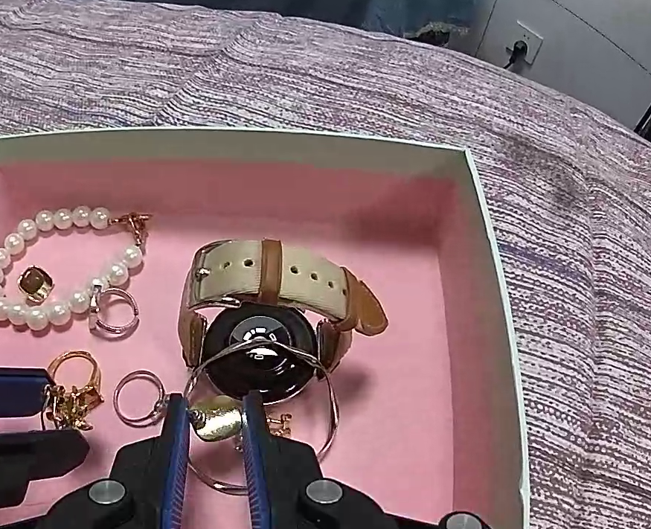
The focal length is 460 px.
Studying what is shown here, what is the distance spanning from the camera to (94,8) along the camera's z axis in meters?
0.315

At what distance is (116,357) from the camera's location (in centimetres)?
15.1

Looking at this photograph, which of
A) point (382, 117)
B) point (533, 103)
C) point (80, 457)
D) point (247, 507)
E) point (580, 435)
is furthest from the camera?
point (533, 103)

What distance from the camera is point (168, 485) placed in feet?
0.254

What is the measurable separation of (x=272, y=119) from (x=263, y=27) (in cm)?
11.6

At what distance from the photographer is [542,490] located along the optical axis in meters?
0.137

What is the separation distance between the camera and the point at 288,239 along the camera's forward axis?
0.187 meters

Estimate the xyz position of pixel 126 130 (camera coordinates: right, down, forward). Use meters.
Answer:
(-0.071, -0.051, 0.152)

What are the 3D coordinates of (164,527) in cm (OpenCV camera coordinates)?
(-2.6, 4.7, 6.8)

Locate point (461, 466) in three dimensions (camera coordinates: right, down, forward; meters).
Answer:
(0.048, 0.064, 0.135)

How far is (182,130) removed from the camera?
15.4 centimetres

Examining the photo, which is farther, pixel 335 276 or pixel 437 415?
pixel 437 415

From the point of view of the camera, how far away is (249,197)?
0.590 ft

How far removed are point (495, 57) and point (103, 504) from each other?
1.349m

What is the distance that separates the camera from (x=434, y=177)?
0.557ft

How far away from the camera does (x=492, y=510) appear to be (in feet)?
0.346

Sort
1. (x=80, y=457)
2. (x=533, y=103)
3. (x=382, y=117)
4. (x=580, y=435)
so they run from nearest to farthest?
(x=80, y=457)
(x=580, y=435)
(x=382, y=117)
(x=533, y=103)

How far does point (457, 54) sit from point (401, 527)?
31.6 centimetres

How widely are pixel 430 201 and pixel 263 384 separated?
0.314 feet

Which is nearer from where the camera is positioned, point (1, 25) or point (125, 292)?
point (125, 292)

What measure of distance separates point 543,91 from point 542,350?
0.707 feet

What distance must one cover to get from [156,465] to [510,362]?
0.301 ft

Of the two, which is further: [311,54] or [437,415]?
[311,54]
